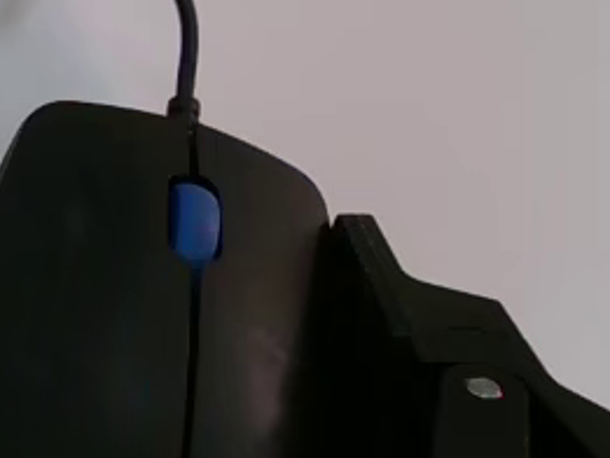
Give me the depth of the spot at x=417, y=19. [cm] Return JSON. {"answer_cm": 30.9}
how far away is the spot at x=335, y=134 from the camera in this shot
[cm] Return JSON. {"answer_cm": 27.6}
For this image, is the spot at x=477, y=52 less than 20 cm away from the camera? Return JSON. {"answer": false}
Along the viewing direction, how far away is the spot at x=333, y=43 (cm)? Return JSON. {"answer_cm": 29.2}
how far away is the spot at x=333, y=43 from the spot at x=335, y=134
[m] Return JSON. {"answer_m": 0.032}
